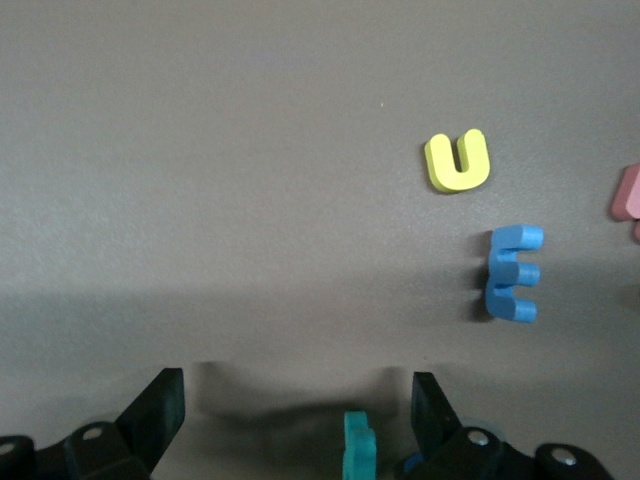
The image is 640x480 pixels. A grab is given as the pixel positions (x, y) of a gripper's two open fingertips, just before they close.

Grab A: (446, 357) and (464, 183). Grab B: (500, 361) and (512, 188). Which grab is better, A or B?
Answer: B

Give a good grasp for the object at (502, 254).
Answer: [[464, 268], [540, 278]]

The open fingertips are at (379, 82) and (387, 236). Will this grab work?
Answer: No

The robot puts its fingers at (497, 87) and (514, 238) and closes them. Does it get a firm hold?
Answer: No

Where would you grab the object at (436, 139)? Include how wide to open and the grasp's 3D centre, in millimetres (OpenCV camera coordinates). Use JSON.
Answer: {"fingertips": [[402, 173], [507, 155]], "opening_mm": 46, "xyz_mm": [56, -34, 163]}

